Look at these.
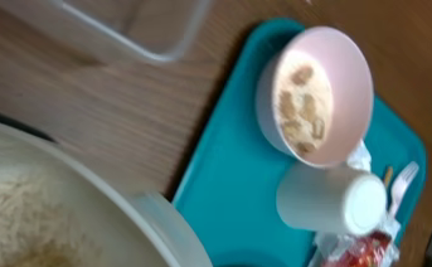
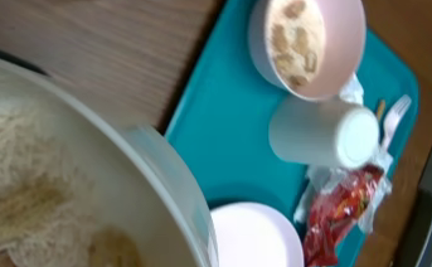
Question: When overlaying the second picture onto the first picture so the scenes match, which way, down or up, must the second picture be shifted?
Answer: Down

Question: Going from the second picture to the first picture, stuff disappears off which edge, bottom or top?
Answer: Bottom

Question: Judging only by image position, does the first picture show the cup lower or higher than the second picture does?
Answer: Lower

